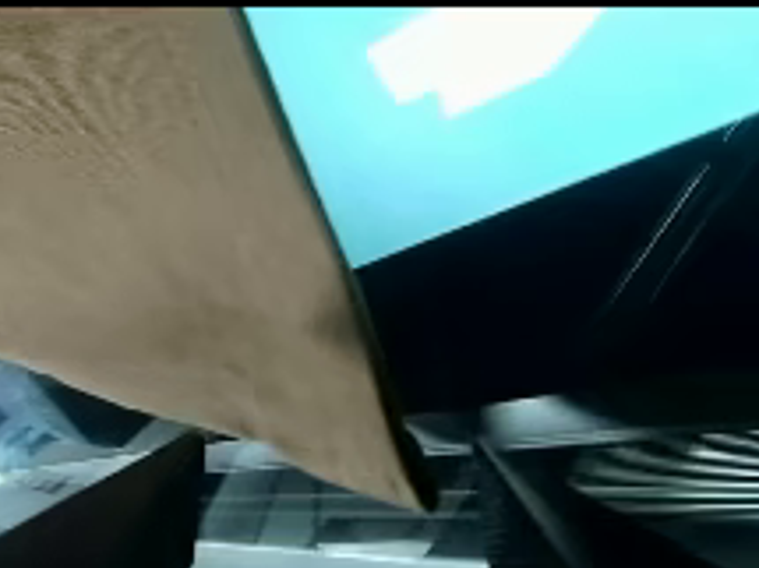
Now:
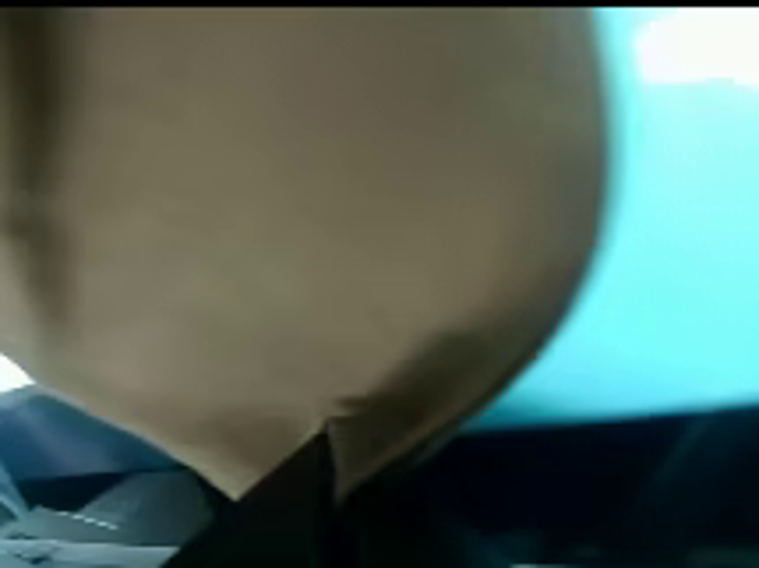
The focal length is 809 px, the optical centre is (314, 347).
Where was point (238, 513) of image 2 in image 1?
on the gripper
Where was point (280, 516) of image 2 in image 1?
on the gripper
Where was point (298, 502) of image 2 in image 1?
on the gripper
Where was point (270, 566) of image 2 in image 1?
on the gripper
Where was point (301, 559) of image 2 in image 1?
on the gripper
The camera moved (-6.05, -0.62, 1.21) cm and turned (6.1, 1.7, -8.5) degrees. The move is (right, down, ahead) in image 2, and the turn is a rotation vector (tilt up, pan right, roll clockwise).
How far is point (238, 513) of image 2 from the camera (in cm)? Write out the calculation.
In image 1: it moves with the camera, so can't triangulate
Depth by eye ~ 12.4 cm
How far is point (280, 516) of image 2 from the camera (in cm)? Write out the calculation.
In image 1: it moves with the camera, so can't triangulate
Depth by eye ~ 12.2 cm
